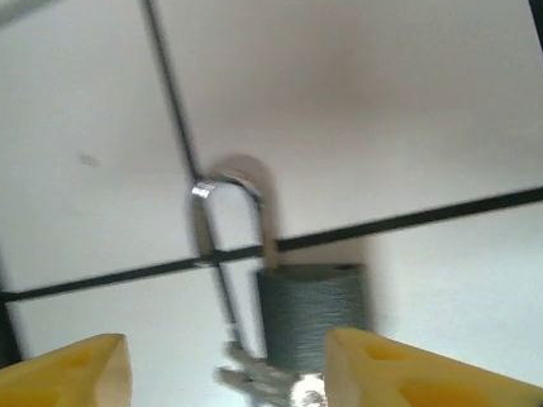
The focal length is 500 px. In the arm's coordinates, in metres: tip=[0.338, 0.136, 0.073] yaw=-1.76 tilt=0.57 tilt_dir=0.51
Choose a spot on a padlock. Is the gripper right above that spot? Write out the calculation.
Padlock: pixel (312, 314)
Where the gripper would land: (289, 292)
Offset right in the picture: about 0.006 m
Offset up in the picture: about -0.005 m
Picture right, in the arm's axes = (cos(yaw), sin(yaw)) = (cos(-1.76), sin(-1.76)) = (-0.188, -0.982)
Picture up, in the arm's axes = (-sin(yaw), cos(yaw)) = (0.982, -0.188)
Move = offset right * picture right + offset up * picture up = 0.006 * (-0.188, -0.982) + (-0.005) * (0.982, -0.188) = (-0.006, -0.005) m
Target = tip + move = (0.338, 0.136) + (-0.006, -0.005) = (0.332, 0.131) m
Distance to move = sqrt((-0.006)^2 + (-0.005)^2) = 0.008 m
Lined up (within 0.02 m)? 0.008 < 0.02, so yes
